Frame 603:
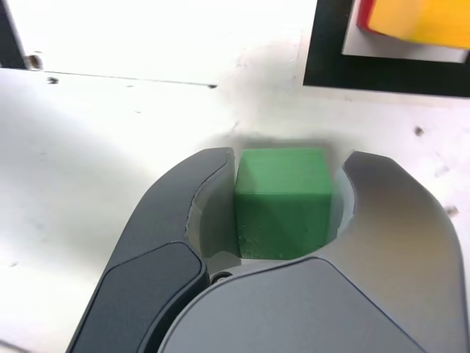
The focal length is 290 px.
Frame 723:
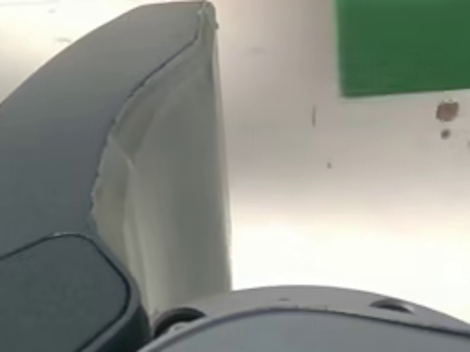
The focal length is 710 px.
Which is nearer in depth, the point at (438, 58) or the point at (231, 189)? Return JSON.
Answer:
{"value": "point at (438, 58)"}
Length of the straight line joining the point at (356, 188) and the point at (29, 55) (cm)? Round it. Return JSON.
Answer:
{"value_cm": 18}
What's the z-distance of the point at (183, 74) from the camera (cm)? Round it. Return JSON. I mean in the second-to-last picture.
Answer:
{"value_cm": 17}
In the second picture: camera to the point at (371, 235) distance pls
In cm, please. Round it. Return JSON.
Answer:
{"value_cm": 40}
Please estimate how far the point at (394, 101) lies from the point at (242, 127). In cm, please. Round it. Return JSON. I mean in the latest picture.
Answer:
{"value_cm": 7}
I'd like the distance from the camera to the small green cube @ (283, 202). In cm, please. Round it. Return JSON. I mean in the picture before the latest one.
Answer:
{"value_cm": 12}
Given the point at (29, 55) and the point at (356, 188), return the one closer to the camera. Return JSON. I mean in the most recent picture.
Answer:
{"value": "point at (29, 55)"}
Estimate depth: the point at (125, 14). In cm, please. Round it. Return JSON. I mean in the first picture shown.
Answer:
{"value_cm": 15}
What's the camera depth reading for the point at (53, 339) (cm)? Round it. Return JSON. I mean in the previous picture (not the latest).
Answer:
{"value_cm": 37}
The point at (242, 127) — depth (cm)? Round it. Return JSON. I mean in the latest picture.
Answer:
{"value_cm": 35}
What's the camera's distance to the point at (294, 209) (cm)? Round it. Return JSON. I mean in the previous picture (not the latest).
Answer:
{"value_cm": 12}
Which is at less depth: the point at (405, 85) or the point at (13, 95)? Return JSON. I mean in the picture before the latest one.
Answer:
{"value": "point at (405, 85)"}
